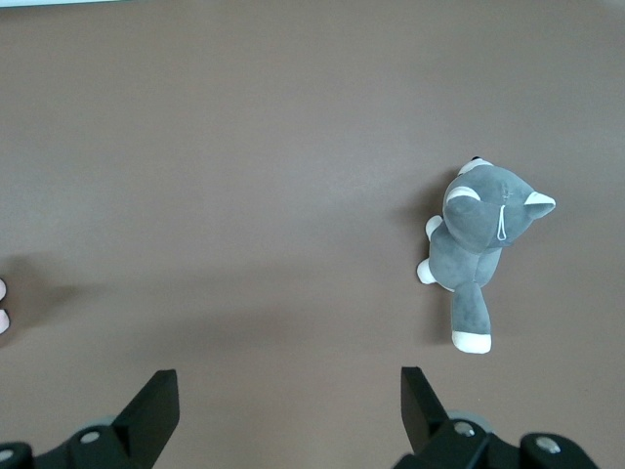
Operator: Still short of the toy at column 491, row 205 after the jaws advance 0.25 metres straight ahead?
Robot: yep
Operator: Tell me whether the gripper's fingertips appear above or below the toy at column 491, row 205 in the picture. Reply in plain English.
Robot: The gripper's fingertips appear below the toy at column 491, row 205 in the picture.
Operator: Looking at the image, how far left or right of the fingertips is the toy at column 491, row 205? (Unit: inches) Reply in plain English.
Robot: The left-right offset of the toy at column 491, row 205 with respect to the end effector is 9.3 inches right.
